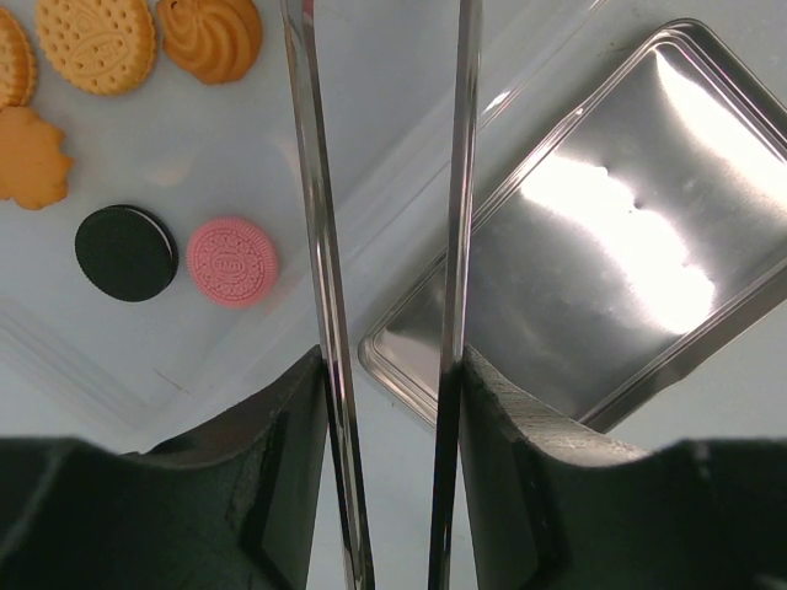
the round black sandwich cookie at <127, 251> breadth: 4.6 cm
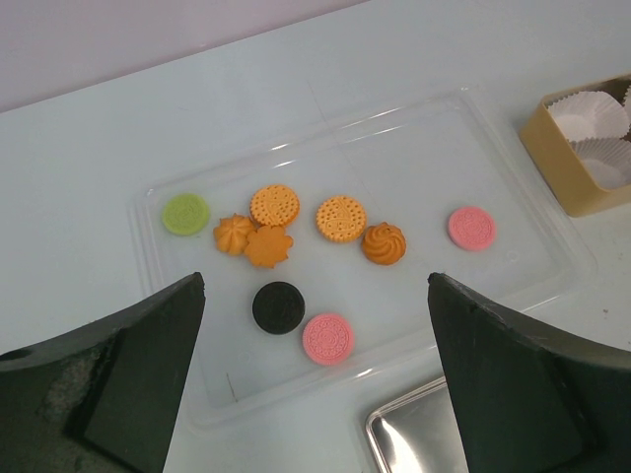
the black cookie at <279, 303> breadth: 4.4 cm
